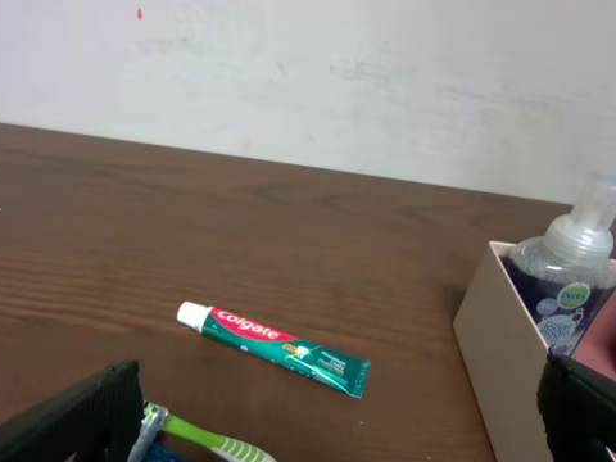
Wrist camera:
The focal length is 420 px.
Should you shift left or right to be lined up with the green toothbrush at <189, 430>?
left
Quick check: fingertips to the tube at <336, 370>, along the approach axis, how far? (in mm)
152
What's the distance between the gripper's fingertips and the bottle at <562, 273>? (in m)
0.246
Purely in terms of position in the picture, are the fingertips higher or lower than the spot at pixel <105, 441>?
higher
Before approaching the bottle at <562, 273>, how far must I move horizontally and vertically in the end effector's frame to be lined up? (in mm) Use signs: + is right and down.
[158, 79]
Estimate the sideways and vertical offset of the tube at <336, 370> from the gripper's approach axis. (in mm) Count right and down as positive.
[3, 147]
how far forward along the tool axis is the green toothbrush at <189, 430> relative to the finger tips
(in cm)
9.6
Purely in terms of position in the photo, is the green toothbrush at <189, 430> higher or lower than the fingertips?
lower
